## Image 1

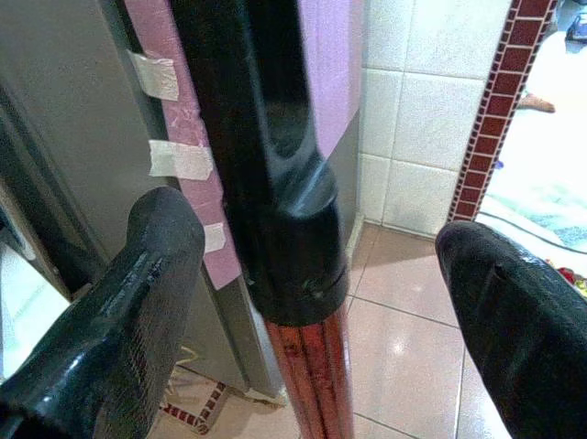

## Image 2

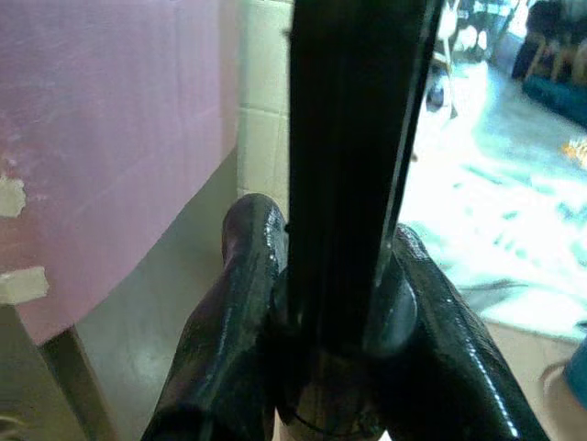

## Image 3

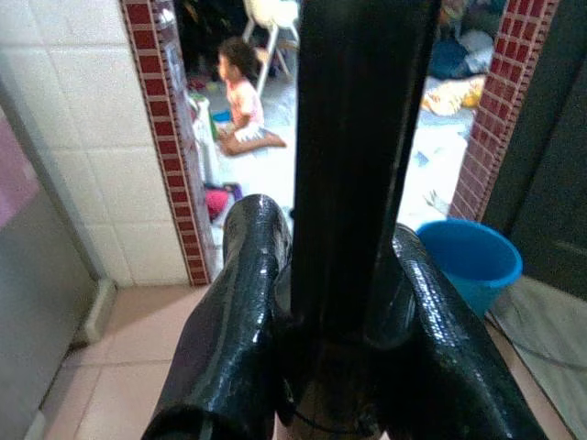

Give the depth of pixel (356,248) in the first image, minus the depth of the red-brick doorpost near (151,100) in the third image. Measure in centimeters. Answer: 23.1 cm
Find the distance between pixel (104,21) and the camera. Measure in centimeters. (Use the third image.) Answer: ~78.2 cm
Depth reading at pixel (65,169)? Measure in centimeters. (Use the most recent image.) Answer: ~98.8 cm
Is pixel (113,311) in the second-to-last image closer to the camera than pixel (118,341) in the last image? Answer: yep
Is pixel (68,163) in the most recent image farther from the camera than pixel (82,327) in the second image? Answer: yep
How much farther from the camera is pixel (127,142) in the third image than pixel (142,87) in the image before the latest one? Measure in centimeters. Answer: 52.8 cm
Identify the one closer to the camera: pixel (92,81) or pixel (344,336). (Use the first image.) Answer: pixel (344,336)
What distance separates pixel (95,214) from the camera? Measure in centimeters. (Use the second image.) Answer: ~38.5 cm
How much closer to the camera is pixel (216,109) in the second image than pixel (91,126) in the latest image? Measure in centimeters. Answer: 25.9 cm
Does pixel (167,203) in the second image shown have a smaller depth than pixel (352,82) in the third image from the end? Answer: yep
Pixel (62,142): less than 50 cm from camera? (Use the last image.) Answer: nope
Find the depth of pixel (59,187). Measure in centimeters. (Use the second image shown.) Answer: ~33.2 cm
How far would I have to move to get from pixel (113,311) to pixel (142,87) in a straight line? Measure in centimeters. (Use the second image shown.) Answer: ~27.1 cm
